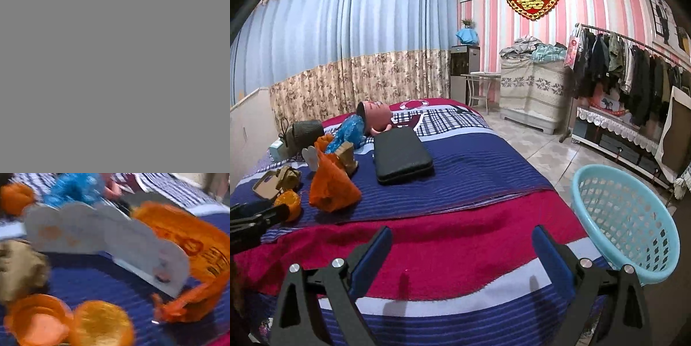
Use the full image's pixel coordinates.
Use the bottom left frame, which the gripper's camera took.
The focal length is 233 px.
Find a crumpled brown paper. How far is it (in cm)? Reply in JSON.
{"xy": [19, 271], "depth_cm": 13.9}
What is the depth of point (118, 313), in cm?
13.8
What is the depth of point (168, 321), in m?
0.163
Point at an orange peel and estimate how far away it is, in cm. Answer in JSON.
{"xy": [83, 335], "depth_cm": 12.6}
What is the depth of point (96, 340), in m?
0.127
